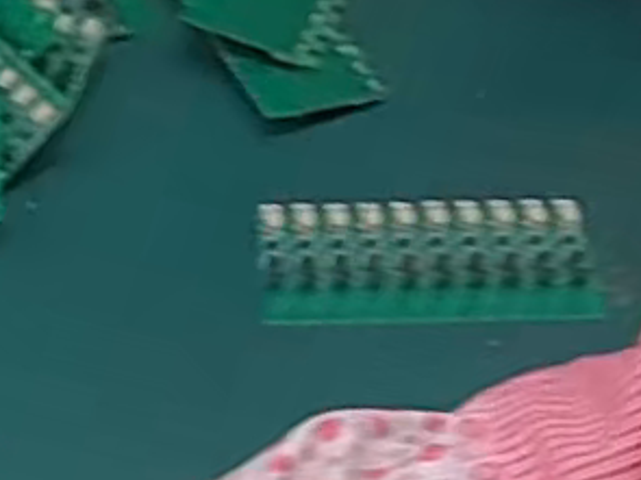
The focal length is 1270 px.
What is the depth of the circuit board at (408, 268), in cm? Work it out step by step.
Opposite edges: (257, 264), (593, 257)
True size ≈ 14.0 cm
Apparent size = √((593 − 257)² + (264 − 257)²) = 336 px
Distance from the camera = focal length × true size ÷ apparent size = 1270 × 14.0 ÷ 336 = 52.9 cm
